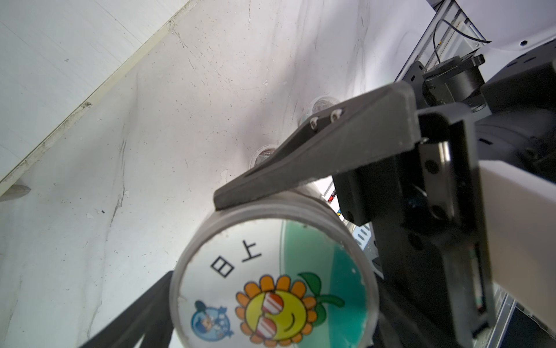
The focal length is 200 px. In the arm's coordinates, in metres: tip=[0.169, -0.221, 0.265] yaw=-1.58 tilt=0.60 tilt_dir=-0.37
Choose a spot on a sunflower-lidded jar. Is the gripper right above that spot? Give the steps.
Sunflower-lidded jar: pixel (275, 282)
Spot straight below the gripper: (273, 282)
Gap right in the picture ≈ -0.004 m
Gap up in the picture ≈ 0.008 m
Picture right, in the arm's axes = (cos(yaw), sin(yaw)) = (cos(-1.58), sin(-1.58)) = (-0.009, -1.000)
Picture up, in the arm's axes = (-sin(yaw), cos(yaw)) = (1.000, -0.009)
Move = gap right × picture right + gap up × picture up = -0.004 × (-0.009, -1.000) + 0.008 × (1.000, -0.009) = (0.008, 0.004) m
Goal = tip + move = (0.169, -0.221) + (0.008, 0.004) = (0.177, -0.217) m
Length of the move = √(0.008² + 0.004²) = 0.009 m
Lined up (within 0.02 m)? 0.009 < 0.02, so yes
